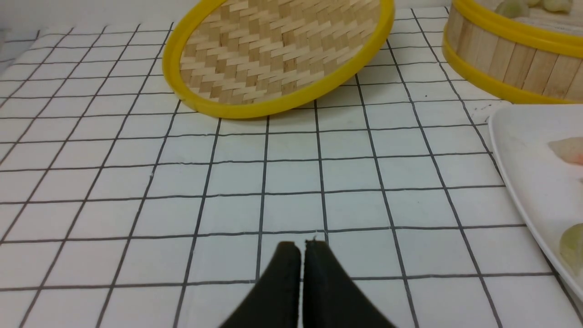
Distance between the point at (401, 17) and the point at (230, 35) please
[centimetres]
Approximately 24.6cm.
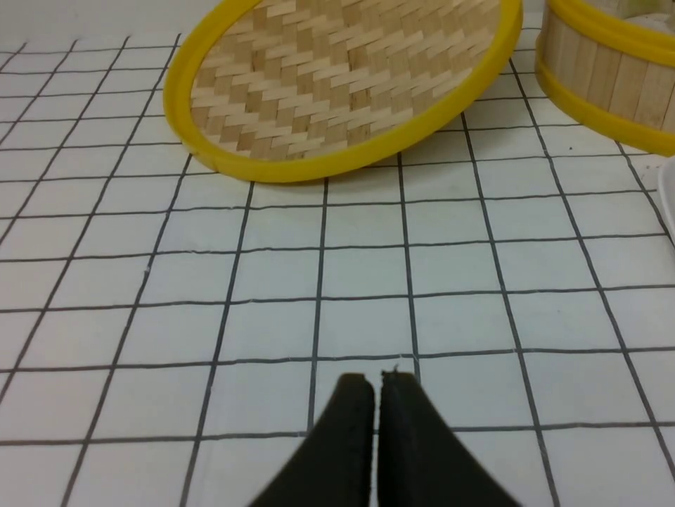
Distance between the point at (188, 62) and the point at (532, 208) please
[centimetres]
Approximately 23.9cm.
